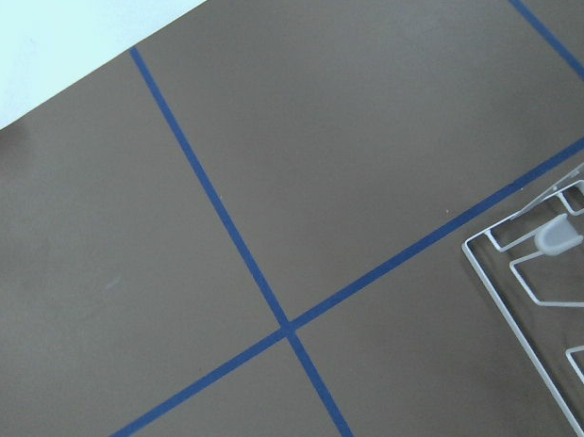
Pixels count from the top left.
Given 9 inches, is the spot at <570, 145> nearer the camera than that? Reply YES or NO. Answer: NO
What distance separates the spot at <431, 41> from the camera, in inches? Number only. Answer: 19.9
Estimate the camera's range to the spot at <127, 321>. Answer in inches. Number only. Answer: 18.6
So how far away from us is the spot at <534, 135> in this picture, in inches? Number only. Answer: 18.1
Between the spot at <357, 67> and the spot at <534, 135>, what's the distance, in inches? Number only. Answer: 8.1
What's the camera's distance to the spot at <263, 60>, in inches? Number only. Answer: 20.9
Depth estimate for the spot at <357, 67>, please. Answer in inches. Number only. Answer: 20.1
